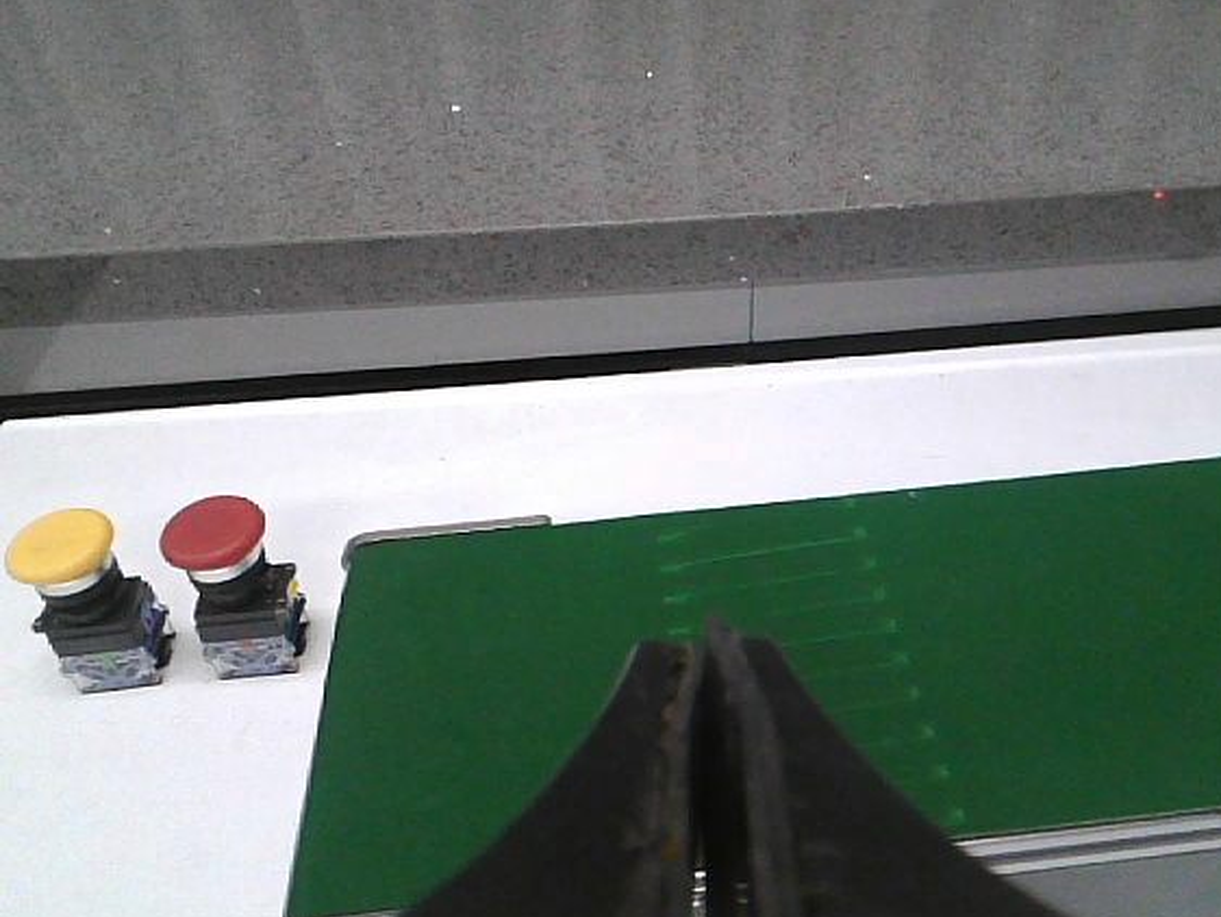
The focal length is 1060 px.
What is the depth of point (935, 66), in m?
0.676
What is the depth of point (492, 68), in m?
0.680
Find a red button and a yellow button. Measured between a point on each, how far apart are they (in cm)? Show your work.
Red button: pixel (214, 533), depth ≈ 41.3 cm
Yellow button: pixel (66, 546), depth ≈ 40.8 cm
Difference in the image plane ≈ 5.4 cm
Depth difference = 41.3 − 40.8 = 0.5 cm
Distance = √(difference in the image plane² + depth difference²) = √(5.4² + 0.5²) = 5.4 cm
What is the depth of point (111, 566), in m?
0.422
